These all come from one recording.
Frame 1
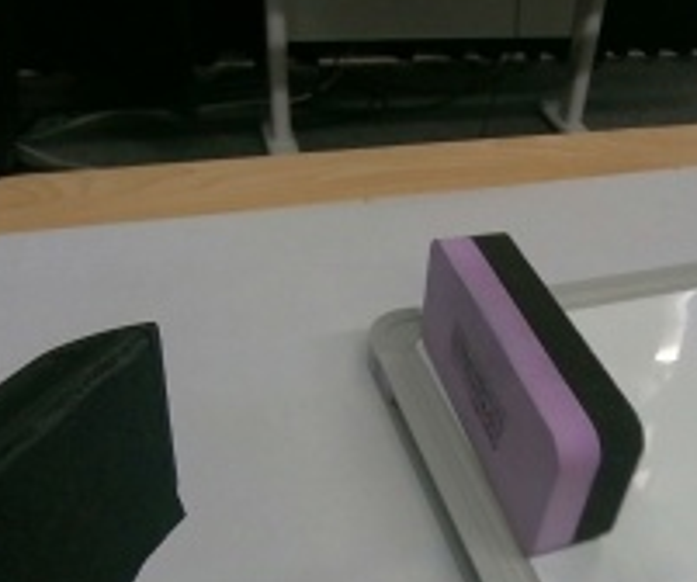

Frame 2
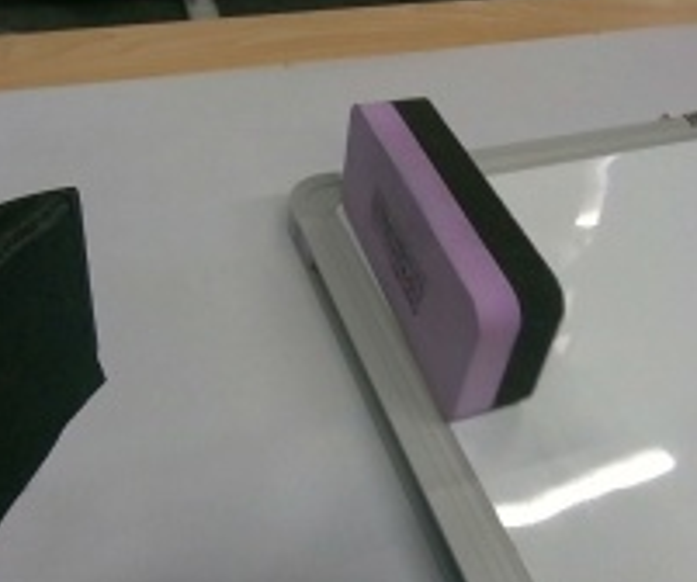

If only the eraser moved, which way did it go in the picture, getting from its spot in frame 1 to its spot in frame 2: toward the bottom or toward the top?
Toward the top

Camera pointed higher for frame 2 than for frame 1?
No

